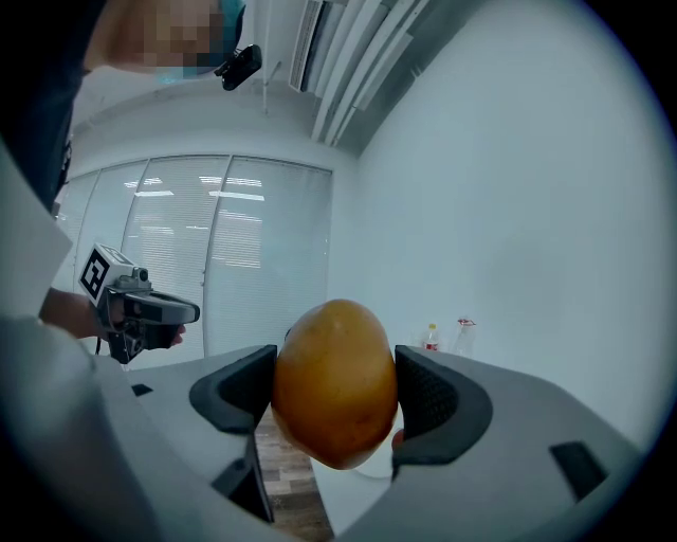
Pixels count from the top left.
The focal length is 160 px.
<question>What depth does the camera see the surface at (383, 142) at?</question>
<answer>Around 1.2 metres.</answer>
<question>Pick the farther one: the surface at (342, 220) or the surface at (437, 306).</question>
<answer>The surface at (342, 220).</answer>
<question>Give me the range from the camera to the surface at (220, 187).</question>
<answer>Around 1.3 metres.</answer>
